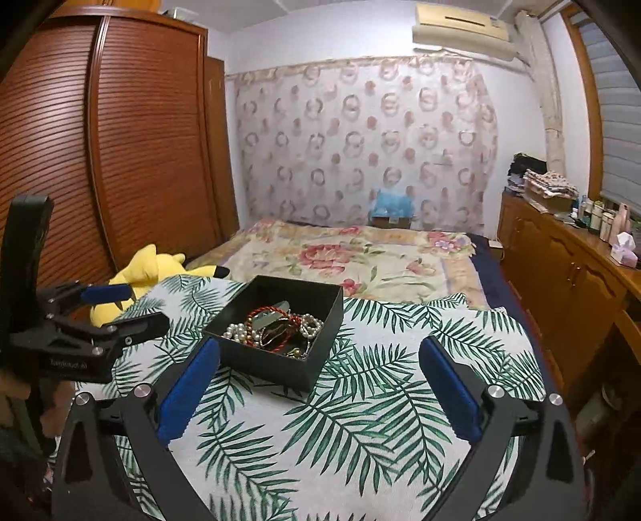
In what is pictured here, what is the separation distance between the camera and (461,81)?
128.5cm

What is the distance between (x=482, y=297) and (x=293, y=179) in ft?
5.994

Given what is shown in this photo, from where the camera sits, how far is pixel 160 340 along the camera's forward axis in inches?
12.24

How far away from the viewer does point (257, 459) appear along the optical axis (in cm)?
17.1

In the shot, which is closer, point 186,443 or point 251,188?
point 186,443

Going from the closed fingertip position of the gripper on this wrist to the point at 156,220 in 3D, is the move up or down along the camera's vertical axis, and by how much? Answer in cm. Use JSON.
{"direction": "up", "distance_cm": 27.0}

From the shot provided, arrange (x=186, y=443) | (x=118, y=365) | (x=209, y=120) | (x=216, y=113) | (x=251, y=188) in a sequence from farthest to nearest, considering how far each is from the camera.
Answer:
(x=251, y=188) → (x=216, y=113) → (x=209, y=120) → (x=118, y=365) → (x=186, y=443)

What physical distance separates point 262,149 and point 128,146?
1498 millimetres

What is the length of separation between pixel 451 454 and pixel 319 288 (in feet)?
0.822

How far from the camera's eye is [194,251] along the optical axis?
1.239 m

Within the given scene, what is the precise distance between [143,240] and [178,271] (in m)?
0.375

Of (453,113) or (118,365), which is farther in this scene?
(453,113)

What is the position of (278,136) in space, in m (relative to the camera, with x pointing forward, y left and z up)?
(1.961, 0.366, 1.197)

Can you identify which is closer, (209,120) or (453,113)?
(209,120)

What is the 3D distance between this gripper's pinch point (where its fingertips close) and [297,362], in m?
0.098

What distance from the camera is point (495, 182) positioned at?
1603mm

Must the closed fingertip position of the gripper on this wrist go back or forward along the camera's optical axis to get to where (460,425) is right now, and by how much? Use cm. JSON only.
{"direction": "back", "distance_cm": 6.8}

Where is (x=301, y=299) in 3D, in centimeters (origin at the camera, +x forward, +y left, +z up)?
(33.4, 2.4, -4.0)

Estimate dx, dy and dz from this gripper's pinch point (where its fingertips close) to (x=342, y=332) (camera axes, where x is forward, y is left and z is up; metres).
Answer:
(0.188, -0.029, -0.045)

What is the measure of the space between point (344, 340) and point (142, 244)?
40.86 inches

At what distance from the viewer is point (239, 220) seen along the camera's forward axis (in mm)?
2492

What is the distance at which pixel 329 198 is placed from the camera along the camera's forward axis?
83.46 inches

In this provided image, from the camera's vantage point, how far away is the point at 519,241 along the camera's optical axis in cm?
134.3

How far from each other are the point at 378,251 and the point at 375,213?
872mm

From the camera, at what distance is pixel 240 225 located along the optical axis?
8.243 ft

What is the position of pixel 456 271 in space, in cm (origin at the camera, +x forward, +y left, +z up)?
(97.4, -60.5, -0.7)

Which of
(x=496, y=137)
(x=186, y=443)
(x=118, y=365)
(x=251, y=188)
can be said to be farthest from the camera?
(x=251, y=188)
